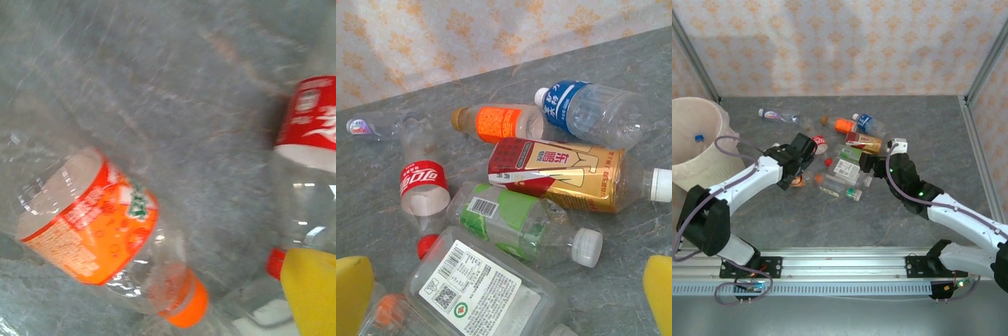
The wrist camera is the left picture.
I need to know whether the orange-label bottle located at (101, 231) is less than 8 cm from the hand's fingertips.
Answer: yes
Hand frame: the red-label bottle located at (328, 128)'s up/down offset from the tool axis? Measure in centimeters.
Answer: up 0.6 cm
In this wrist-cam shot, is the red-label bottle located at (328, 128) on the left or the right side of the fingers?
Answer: right
